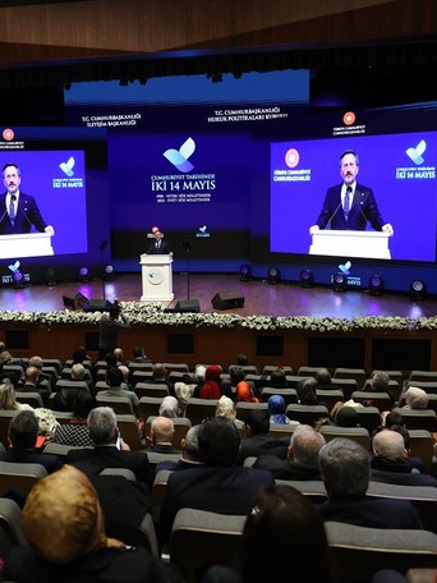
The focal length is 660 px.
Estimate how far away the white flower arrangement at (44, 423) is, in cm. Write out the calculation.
Edges: (43, 407), (51, 438)
Real size ≈ 23.9 cm
Size in the image = √((51 − 43)² + (438 − 407)²) = 32 px
Depth = focal length × real size / size in the image = 660 × 23.9 / 32 = 492.9 cm
